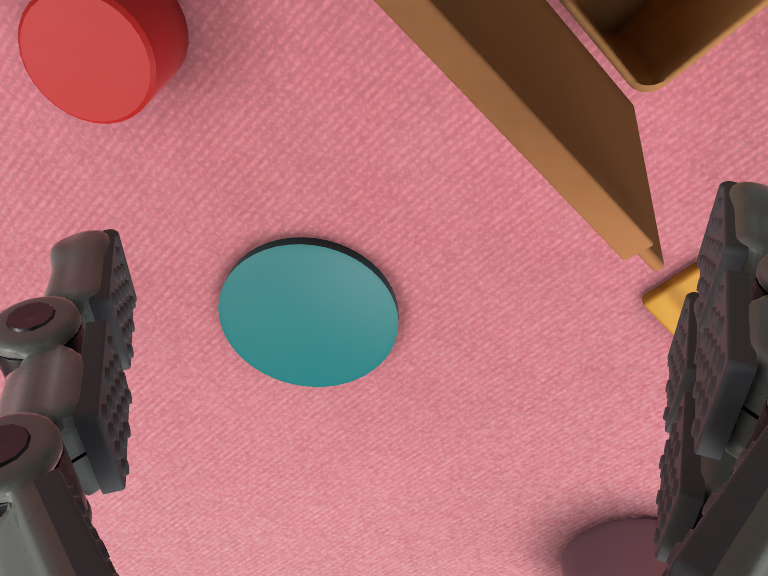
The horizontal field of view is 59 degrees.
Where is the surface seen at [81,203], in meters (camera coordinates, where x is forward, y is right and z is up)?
(0.400, -0.177, 0.049)

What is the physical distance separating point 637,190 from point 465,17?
80 mm

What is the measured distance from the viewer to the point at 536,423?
19.11 inches

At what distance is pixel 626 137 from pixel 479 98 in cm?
8.8

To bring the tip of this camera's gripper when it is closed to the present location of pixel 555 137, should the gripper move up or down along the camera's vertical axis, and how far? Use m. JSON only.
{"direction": "up", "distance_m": 0.035}

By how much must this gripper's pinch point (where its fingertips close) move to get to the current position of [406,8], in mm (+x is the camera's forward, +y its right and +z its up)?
(16, 1, 62)

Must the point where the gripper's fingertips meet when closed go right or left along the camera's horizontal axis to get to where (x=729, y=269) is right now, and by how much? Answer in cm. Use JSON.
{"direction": "right", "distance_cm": 4.9}

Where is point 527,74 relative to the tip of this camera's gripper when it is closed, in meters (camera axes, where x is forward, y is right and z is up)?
(0.046, 0.036, 0.056)

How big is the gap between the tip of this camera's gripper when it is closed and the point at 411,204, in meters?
0.248

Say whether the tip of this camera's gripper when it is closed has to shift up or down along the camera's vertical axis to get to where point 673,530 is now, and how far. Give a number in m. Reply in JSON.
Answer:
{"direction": "down", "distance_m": 0.042}

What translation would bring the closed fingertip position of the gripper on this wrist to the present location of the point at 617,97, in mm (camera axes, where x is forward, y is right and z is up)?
(110, 83, 68)

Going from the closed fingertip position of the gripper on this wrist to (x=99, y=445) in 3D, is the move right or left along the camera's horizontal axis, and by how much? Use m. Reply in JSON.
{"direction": "left", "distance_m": 0.047}

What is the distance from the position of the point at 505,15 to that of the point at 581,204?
63 mm

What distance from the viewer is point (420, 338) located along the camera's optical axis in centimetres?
44.6

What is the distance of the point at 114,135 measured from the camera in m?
0.374

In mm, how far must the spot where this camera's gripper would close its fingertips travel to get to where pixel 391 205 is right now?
248

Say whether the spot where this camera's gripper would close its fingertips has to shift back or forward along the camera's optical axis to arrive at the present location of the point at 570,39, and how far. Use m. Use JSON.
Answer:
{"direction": "forward", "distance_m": 0.101}

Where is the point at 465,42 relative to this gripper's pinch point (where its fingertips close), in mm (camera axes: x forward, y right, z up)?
(19, 15, 55)

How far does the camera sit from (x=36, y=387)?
106 mm

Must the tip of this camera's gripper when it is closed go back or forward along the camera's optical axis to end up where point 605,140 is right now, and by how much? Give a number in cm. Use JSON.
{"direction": "forward", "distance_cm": 7.1}
